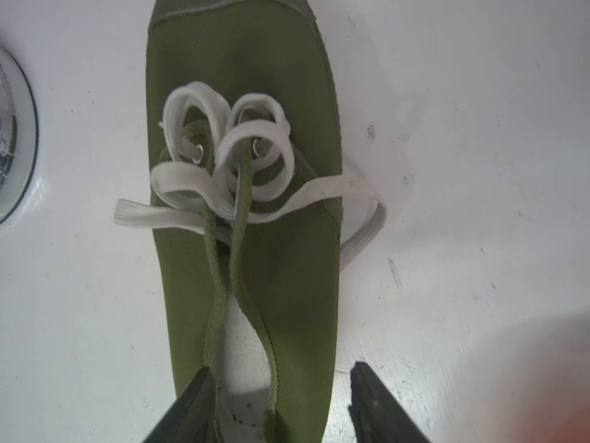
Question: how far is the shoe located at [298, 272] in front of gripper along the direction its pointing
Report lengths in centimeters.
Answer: 4

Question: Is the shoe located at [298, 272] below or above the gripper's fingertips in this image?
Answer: above

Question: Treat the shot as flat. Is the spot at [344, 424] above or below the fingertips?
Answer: below

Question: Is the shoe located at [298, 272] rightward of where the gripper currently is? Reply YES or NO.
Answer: YES

